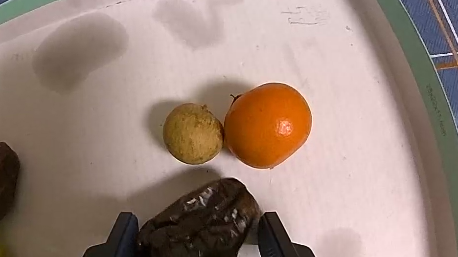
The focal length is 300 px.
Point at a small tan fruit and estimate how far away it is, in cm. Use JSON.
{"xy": [193, 134], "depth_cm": 11.4}
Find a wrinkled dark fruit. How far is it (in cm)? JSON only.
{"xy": [187, 246], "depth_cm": 9.6}
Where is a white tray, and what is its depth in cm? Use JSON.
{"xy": [73, 72], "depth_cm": 15.3}
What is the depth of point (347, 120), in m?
0.134
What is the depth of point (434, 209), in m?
0.116
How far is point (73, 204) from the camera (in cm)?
13.6
